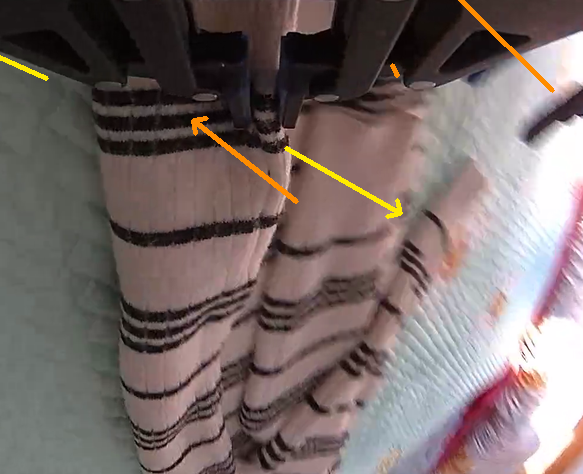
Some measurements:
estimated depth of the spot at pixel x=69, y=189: 158 mm
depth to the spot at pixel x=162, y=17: 66 mm
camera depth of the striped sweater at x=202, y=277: 177 mm
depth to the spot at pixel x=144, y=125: 129 mm
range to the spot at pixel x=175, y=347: 191 mm
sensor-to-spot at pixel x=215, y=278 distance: 181 mm
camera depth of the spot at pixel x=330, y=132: 210 mm
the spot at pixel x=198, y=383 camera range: 227 mm
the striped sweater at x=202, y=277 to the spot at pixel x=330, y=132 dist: 93 mm
